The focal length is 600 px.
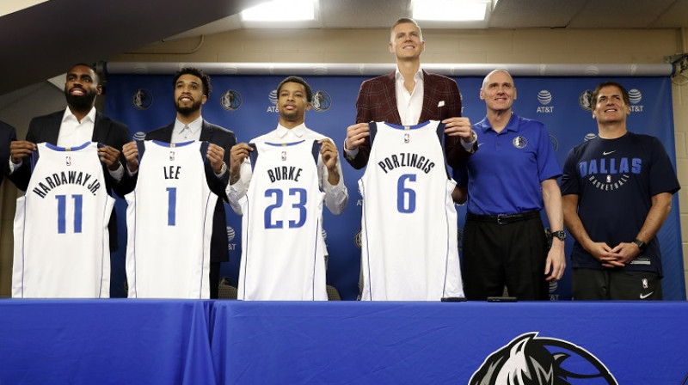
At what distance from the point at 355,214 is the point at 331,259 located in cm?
39

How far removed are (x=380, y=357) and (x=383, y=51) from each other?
3.56m

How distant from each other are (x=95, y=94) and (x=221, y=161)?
3.30ft

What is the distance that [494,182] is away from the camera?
3.00m

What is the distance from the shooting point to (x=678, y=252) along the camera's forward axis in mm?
4391

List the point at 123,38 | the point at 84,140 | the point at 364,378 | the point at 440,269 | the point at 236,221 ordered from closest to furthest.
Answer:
the point at 364,378 < the point at 440,269 < the point at 84,140 < the point at 123,38 < the point at 236,221

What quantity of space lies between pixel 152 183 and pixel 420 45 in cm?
146

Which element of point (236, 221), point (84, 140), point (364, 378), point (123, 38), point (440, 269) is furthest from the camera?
point (236, 221)

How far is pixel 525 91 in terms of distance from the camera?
15.4ft

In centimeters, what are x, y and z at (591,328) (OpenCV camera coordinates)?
(75, 41, 182)

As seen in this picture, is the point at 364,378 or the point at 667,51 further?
the point at 667,51

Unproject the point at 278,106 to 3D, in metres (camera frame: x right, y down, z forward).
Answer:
(-0.35, -0.46, 3.19)

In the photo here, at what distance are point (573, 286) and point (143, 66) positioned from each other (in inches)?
137

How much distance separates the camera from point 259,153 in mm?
2775

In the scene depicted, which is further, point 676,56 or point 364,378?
point 676,56

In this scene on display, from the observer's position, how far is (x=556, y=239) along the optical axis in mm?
2855

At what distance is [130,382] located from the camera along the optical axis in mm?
1865

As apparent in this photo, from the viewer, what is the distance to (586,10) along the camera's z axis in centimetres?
456

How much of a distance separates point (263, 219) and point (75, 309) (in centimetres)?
94

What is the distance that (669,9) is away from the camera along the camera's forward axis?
4.52 meters

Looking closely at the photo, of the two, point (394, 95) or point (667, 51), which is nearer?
point (394, 95)

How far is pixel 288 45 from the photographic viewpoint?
16.4 feet

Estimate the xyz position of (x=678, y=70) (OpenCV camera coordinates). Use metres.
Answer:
(2.60, -0.95, 4.68)
